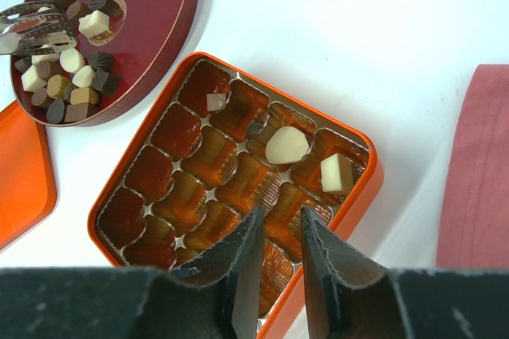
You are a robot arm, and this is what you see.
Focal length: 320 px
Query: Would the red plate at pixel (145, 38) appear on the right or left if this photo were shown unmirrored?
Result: left
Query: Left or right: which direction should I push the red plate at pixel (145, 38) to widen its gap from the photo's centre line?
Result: left
